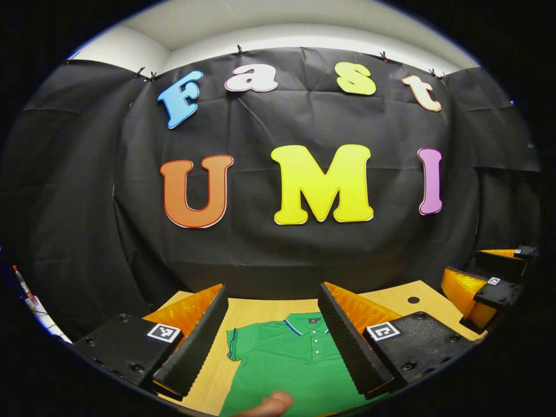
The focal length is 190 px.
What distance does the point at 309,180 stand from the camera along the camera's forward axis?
0.601 metres

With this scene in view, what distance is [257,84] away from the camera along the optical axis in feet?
1.902

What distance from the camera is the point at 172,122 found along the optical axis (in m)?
0.616

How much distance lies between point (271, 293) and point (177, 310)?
62.3cm

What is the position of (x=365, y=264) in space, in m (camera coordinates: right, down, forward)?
(0.326, 0.237, 0.608)

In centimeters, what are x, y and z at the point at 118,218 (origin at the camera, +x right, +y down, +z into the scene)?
(-65.5, 3.9, 55.2)

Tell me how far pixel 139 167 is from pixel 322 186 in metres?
0.715

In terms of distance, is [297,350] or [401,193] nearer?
[297,350]

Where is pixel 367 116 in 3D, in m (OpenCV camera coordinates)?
(0.350, -0.410, 0.582)

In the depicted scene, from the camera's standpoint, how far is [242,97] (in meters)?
0.603

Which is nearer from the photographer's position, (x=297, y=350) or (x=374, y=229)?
(x=297, y=350)

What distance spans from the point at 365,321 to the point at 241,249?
1.915 ft

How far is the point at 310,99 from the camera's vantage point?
1.925ft

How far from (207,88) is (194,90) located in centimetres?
5.8

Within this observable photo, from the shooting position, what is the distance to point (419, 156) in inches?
21.64

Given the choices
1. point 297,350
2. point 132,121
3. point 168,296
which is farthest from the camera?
point 168,296

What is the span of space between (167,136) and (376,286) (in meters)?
1.123

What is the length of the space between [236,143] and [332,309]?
0.652 m

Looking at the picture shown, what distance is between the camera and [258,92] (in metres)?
0.593

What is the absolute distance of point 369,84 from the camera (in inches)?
21.73

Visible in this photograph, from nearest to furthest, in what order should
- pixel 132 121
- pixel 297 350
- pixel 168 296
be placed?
1. pixel 297 350
2. pixel 132 121
3. pixel 168 296

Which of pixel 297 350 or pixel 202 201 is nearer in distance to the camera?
pixel 297 350

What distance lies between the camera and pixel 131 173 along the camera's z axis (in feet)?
1.841
